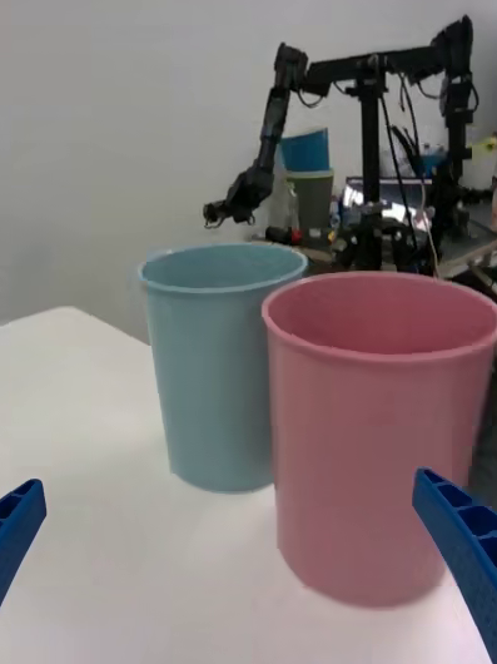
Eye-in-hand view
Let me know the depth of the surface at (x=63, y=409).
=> 662 millimeters
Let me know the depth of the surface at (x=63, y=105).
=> 1429 millimeters
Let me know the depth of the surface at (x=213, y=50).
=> 1734 millimeters
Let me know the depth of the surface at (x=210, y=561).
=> 422 millimeters
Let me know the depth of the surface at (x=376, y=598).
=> 370 millimeters
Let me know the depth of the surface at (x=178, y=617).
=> 373 millimeters
